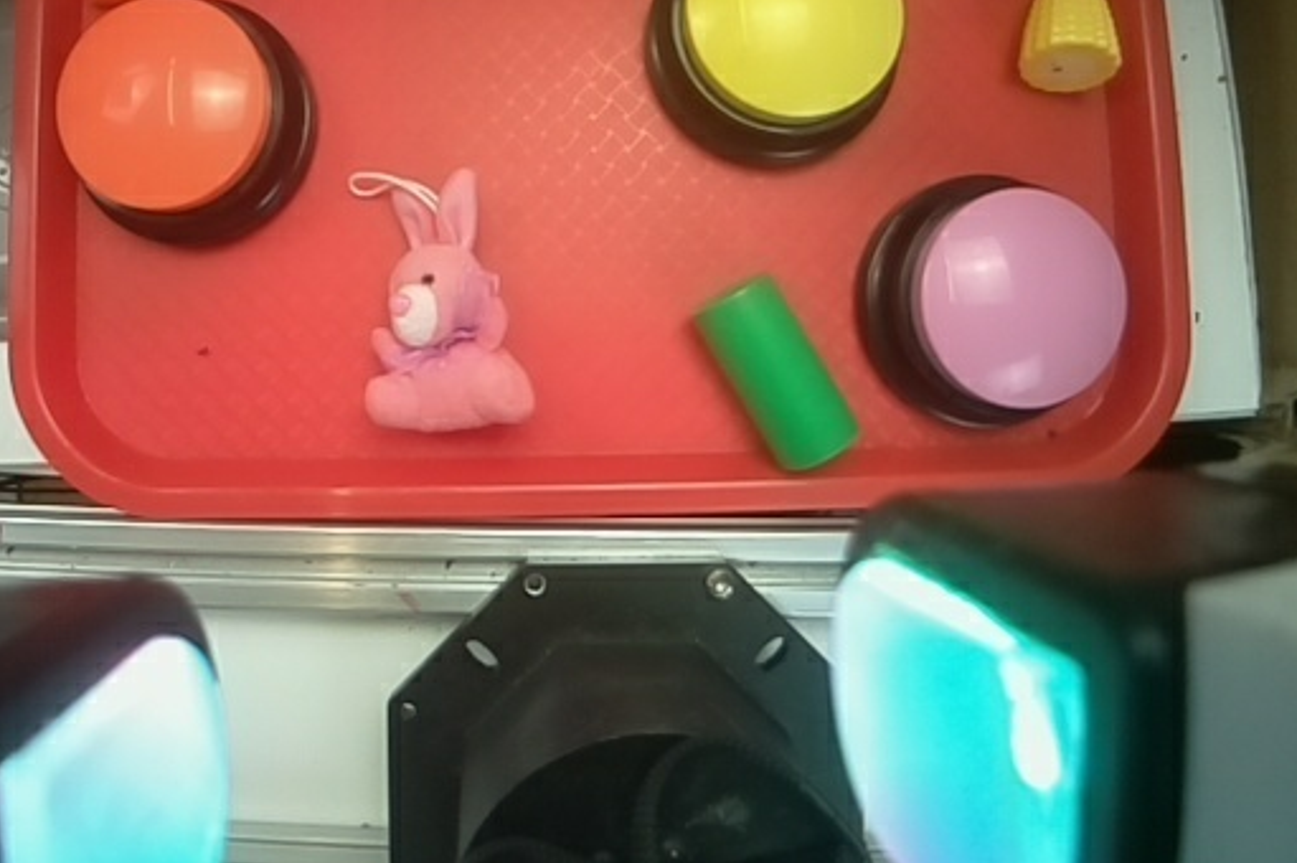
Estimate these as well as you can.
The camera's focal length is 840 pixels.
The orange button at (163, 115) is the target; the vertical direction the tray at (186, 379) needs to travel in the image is up.
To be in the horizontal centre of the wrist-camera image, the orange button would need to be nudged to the right.
